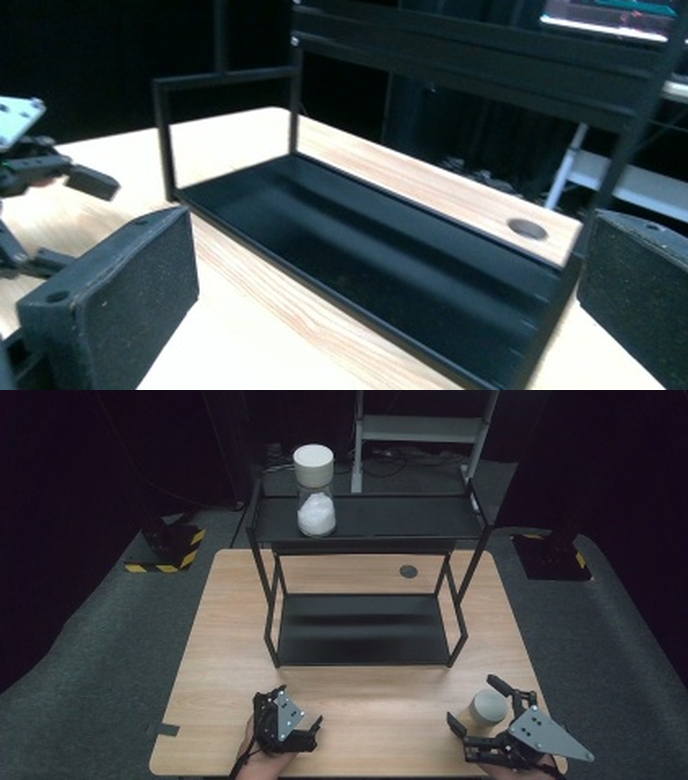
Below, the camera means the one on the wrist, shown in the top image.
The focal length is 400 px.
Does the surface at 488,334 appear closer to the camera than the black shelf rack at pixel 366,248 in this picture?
yep
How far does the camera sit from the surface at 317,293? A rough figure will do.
approx. 328 mm
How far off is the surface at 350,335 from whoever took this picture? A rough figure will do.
approx. 296 mm
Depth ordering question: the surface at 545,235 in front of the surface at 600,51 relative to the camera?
nope
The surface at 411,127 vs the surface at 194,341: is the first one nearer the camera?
nope
